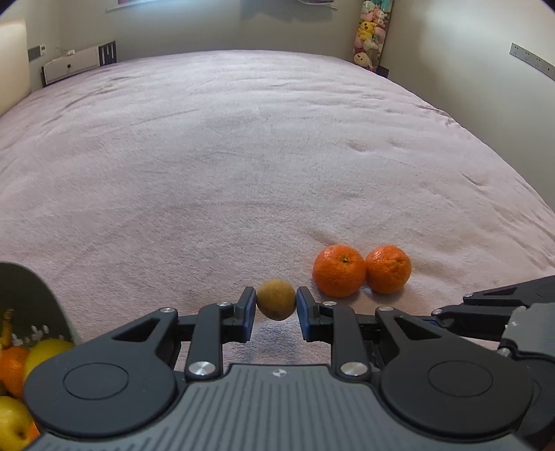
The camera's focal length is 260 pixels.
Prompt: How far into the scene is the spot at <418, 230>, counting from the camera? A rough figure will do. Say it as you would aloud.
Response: twenty-nine centimetres

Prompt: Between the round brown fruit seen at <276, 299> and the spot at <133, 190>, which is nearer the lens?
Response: the round brown fruit seen at <276, 299>

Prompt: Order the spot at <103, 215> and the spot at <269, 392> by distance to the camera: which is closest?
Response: the spot at <269, 392>

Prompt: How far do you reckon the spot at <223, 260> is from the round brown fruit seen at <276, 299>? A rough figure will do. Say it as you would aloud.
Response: ten centimetres

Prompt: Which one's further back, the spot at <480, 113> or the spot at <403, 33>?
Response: the spot at <403, 33>

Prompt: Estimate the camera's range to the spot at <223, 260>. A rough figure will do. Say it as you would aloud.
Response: twenty-four centimetres

